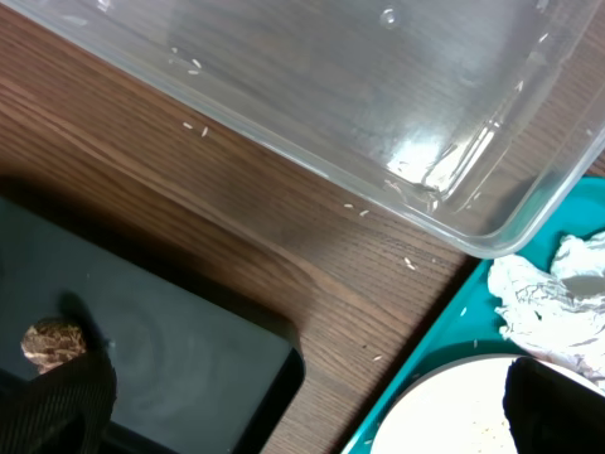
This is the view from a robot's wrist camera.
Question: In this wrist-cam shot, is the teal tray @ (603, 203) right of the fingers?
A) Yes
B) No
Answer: A

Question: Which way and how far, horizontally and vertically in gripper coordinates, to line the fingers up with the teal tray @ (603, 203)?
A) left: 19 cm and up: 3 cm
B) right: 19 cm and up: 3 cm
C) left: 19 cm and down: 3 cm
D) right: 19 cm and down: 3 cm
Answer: D

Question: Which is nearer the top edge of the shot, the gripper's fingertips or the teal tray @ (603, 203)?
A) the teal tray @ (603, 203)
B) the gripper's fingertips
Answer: A

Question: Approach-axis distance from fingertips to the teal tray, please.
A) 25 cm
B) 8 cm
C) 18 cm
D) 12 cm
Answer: C

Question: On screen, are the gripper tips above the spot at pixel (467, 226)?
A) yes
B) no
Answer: B

